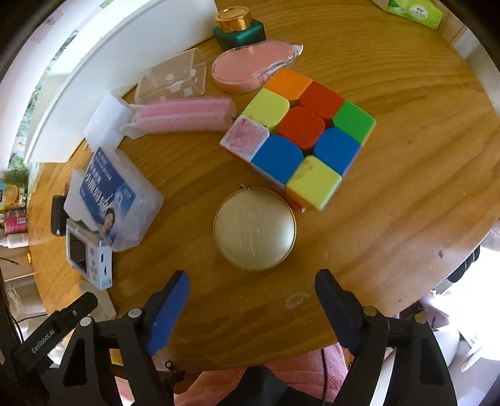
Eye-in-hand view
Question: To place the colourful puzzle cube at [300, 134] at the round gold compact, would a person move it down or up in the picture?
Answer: Down

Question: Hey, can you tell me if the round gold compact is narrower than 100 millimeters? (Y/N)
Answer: Y

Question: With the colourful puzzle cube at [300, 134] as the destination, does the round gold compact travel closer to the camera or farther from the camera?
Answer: Closer

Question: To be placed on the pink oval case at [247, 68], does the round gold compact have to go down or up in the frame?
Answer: Up

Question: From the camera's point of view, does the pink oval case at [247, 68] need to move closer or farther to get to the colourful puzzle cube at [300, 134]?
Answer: Closer

